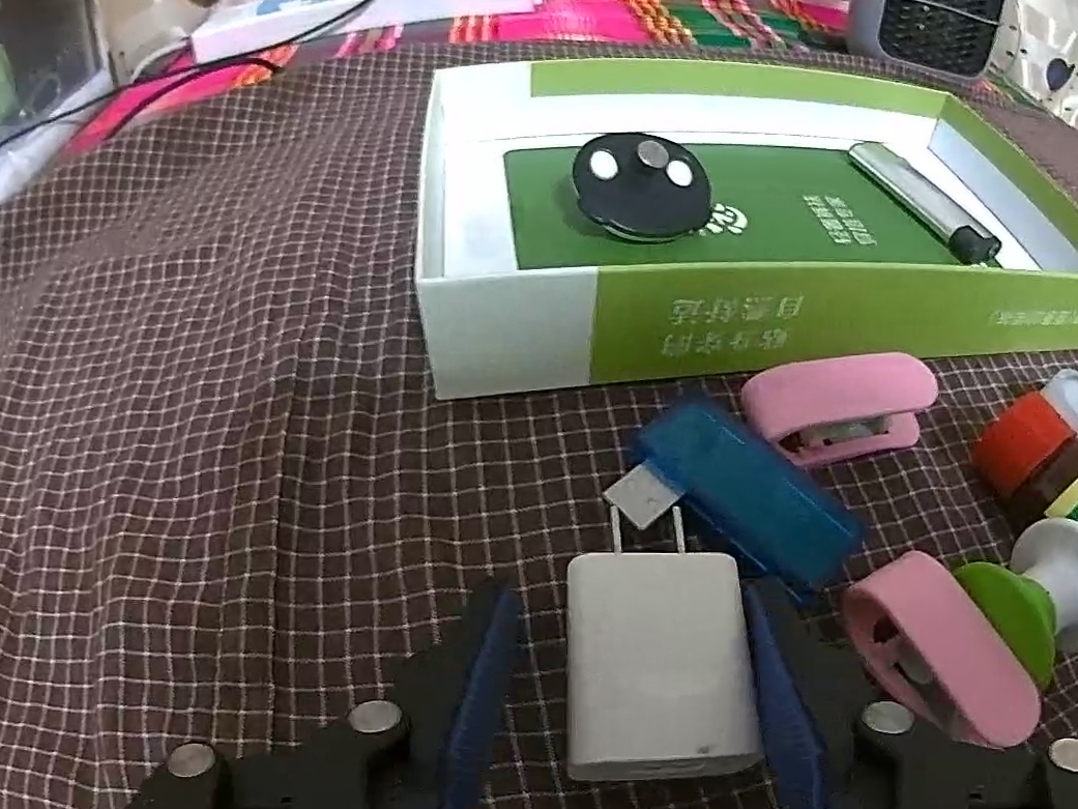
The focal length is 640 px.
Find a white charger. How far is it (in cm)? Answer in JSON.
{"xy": [659, 631], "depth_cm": 10.6}
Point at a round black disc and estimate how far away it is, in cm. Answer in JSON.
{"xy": [641, 186], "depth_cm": 19.0}
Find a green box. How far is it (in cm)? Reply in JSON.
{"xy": [515, 313], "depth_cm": 13.4}
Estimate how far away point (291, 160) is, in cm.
22.6
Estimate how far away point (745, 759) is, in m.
0.097
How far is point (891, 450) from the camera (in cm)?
15.4
